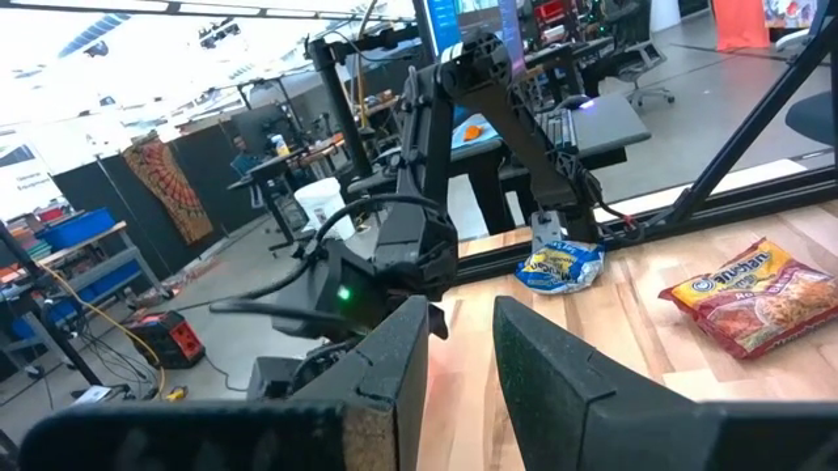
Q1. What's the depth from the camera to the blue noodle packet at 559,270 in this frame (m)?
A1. 0.632 m

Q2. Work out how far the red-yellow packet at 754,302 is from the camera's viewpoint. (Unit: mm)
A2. 432 mm

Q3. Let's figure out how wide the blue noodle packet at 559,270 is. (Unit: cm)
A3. 11.8 cm

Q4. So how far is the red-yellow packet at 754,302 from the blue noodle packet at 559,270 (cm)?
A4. 24.4 cm

